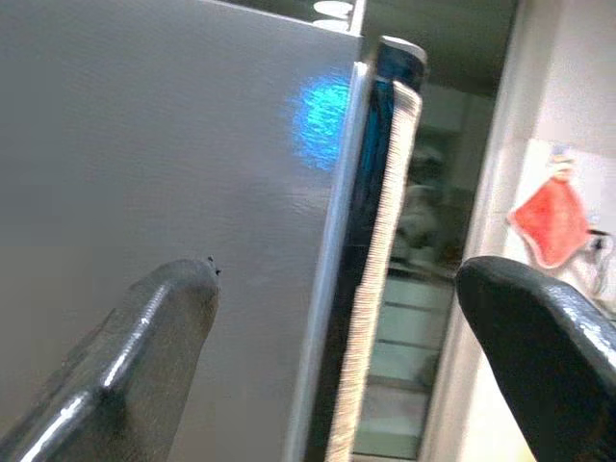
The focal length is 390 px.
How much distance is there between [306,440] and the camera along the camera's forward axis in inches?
10.46

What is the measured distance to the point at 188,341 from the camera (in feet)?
0.261

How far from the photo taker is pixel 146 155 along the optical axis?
0.764ft

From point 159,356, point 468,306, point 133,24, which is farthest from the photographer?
point 133,24

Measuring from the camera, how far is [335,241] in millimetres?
254

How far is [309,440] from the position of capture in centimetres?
26.6

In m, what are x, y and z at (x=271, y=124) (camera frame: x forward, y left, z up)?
(0.241, 0.024, 0.064)

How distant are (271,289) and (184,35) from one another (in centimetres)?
16.0

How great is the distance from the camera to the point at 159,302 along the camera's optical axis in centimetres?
7.0

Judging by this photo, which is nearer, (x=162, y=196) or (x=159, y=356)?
(x=159, y=356)

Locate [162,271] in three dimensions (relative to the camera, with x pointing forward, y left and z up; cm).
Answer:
(8.1, 3.1, -0.9)

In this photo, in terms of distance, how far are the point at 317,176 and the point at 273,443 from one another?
17.9 centimetres

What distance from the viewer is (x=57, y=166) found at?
22.7cm

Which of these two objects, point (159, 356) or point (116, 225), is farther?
point (116, 225)

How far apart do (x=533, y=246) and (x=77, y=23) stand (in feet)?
4.380

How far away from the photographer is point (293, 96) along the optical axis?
0.241m

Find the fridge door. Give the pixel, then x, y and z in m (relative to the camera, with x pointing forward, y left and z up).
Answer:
(144, 174), at (0.234, 0.099, 0.033)
